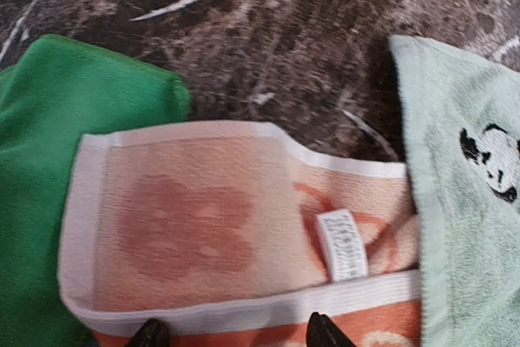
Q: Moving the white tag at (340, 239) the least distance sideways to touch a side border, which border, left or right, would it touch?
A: Right.
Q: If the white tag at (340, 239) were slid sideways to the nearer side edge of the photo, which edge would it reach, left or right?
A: Right.
